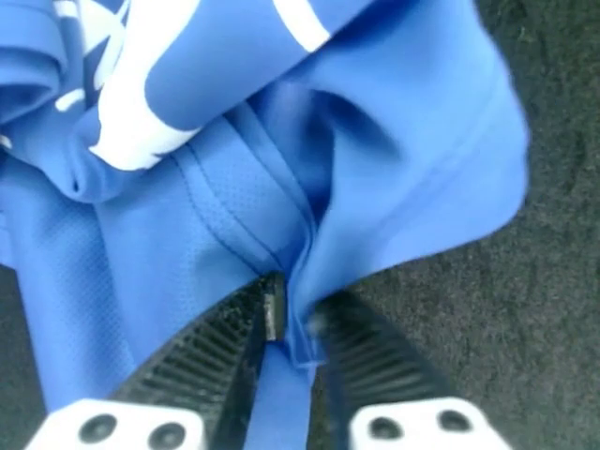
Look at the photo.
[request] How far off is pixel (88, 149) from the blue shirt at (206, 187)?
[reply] around 3.3 centimeters
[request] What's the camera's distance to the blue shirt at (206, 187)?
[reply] around 12.9 centimeters
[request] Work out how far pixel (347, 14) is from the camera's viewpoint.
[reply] around 8.6 centimeters
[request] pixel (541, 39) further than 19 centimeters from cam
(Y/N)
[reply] N
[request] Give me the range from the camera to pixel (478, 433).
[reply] around 7.4 centimeters
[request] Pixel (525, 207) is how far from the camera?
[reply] around 13.4 centimeters
